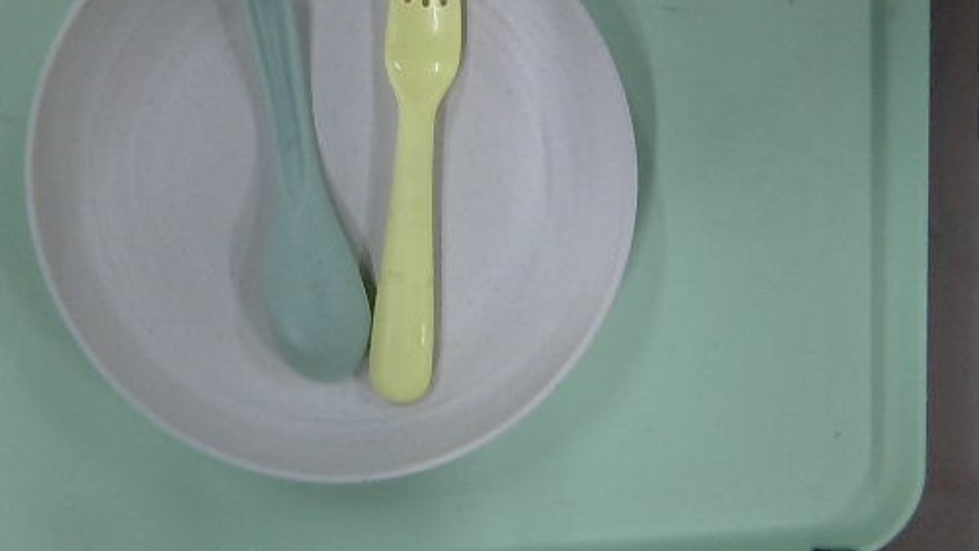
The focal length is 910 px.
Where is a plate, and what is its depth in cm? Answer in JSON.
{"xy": [149, 159], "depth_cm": 30.7}
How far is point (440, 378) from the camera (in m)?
0.325
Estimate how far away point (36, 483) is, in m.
0.327
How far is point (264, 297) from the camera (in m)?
0.316
